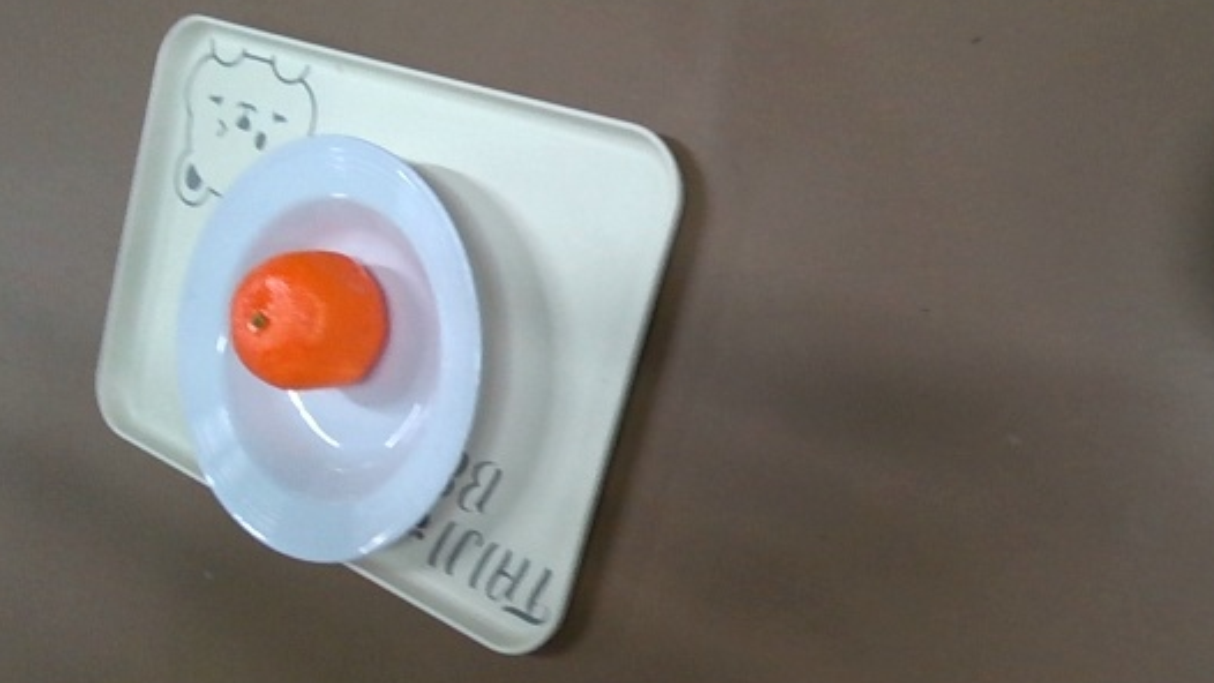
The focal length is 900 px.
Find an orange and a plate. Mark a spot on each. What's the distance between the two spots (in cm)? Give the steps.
Orange: pixel (308, 314), depth ≈ 44.8 cm
Plate: pixel (328, 471), depth ≈ 49.4 cm
Gap in the image plane ≈ 8.3 cm
Depth gap = 49.4 − 44.8 = 4.6 cm
Distance = √(gap in the image plane² + depth gap²) = √(8.3² + 4.6²) = 9.5 cm
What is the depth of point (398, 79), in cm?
47.7
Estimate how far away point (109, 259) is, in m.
0.59
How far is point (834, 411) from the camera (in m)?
0.38
